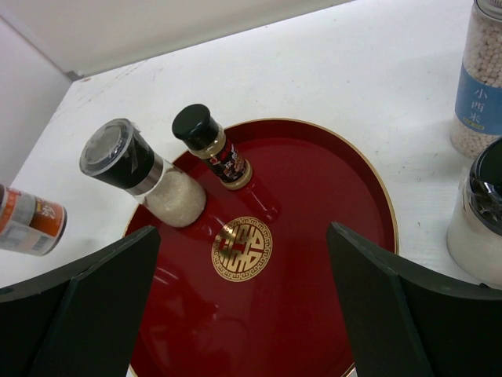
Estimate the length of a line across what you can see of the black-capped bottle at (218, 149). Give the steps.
Real size ≈ 10.7 cm
Opposite edges: (180, 111), (249, 180)
Apparent size = √((249 − 180)² + (180 − 111)²) = 98 px
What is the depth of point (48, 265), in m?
0.445
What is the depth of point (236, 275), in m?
0.310
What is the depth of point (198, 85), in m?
0.503
